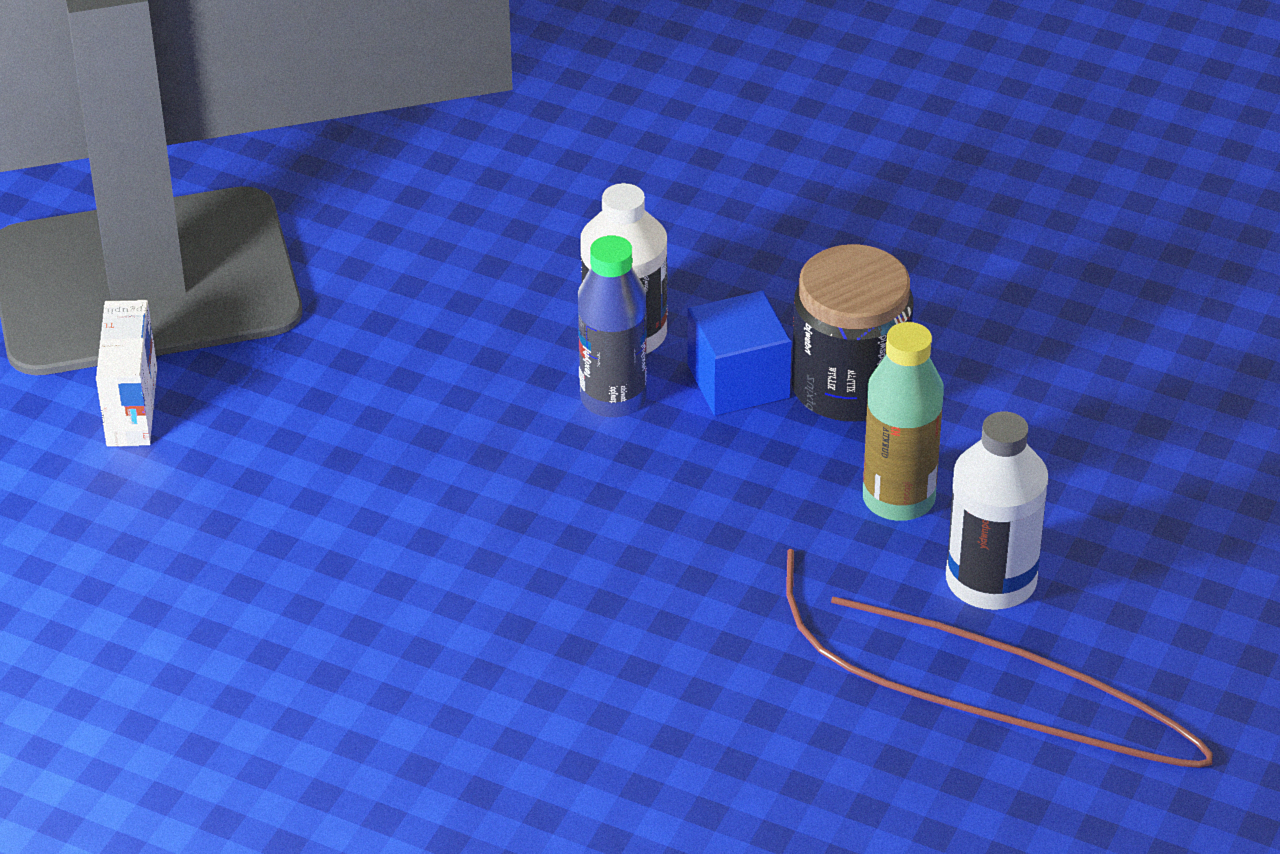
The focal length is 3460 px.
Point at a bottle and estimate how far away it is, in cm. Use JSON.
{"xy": [903, 427], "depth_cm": 235.7}
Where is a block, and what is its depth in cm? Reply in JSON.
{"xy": [739, 352], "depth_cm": 246.1}
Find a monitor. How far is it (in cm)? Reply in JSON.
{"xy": [184, 91], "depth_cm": 248.9}
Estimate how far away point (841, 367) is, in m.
2.448
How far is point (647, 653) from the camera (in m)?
2.329
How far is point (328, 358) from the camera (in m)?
2.544
